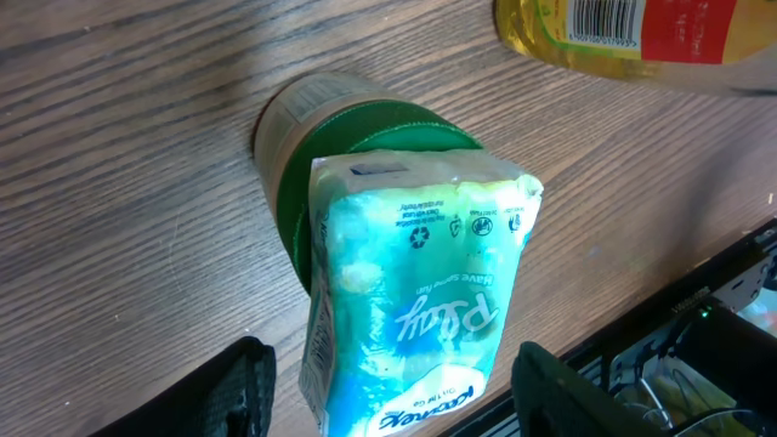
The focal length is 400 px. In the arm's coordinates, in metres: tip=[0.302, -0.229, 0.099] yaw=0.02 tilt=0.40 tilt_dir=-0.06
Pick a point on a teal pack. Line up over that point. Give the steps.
Teal pack: at (419, 304)
Going straight down, the gripper lands at: (386, 359)
Error right in the picture ≈ 0.006 m
Error up in the picture ≈ 0.018 m
Picture right, in the arm's axes = (cos(yaw), sin(yaw)) = (cos(0.02), sin(0.02)) = (1.000, 0.020)
Picture up, in the arm's axes = (-sin(yaw), cos(yaw)) = (-0.020, 1.000)
Move = error right * picture right + error up * picture up = 0.006 * (1.000, 0.020) + 0.018 * (-0.020, 1.000) = (0.006, 0.018) m
Goal = tip + move = (0.302, -0.229) + (0.006, 0.018) = (0.308, -0.211) m
Distance to move = sqrt(0.006^2 + 0.018^2) = 0.019 m
Lined up to begin with (within 0.02 m)? 0.019 < 0.02, so yes
